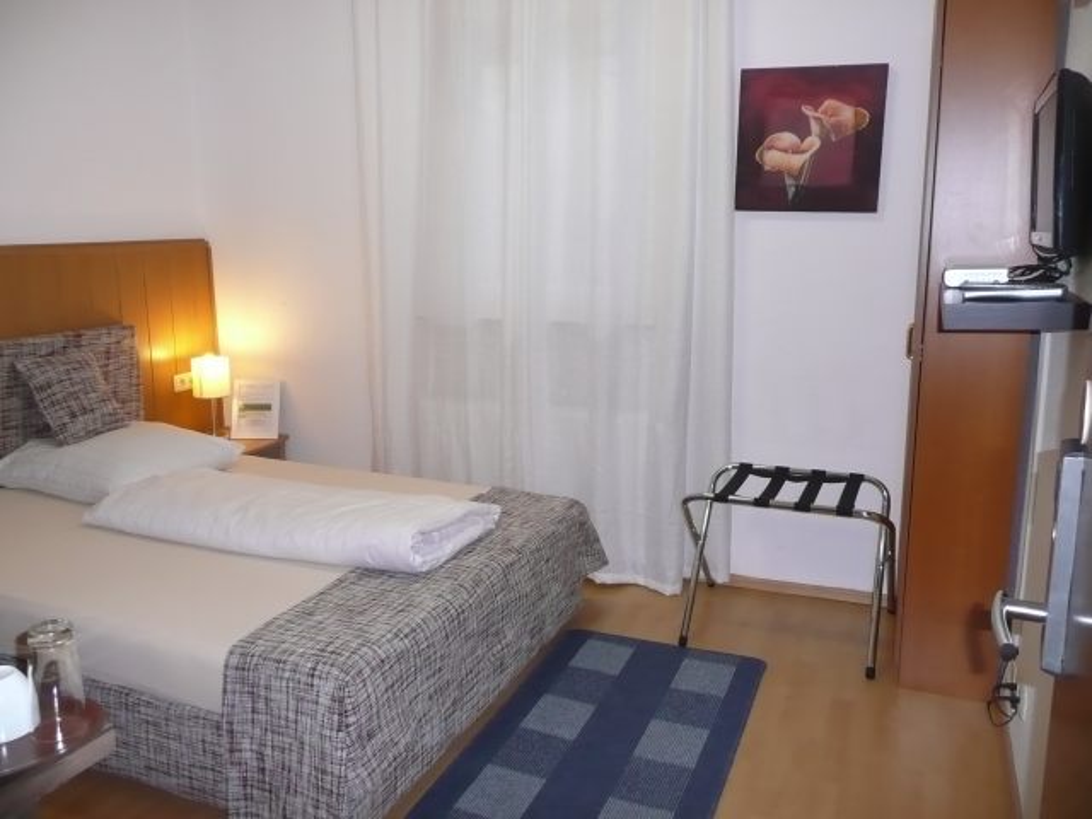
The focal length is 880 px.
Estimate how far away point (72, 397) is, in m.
3.383
